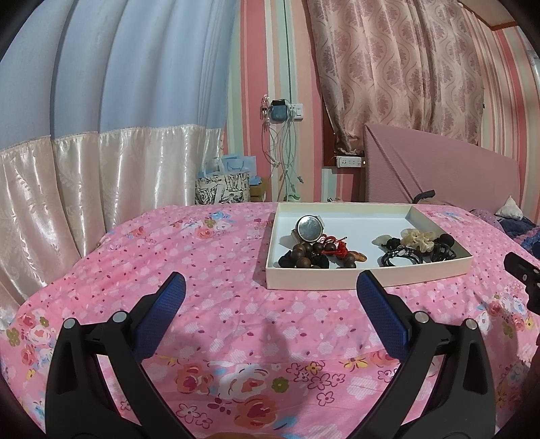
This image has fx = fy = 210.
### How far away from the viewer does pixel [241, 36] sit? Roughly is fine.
Measured from the camera, pixel [241, 36] is 89 cm away.

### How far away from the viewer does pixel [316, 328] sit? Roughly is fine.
Measured from the camera, pixel [316, 328] is 19 cm away.

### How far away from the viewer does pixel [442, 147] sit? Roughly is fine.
Measured from the camera, pixel [442, 147] is 95 cm away.

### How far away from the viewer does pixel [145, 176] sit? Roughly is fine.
Measured from the camera, pixel [145, 176] is 53 cm away.

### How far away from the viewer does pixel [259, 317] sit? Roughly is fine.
Measured from the camera, pixel [259, 317] is 21 cm away.

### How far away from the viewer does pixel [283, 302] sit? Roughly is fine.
Measured from the camera, pixel [283, 302] is 23 cm away.

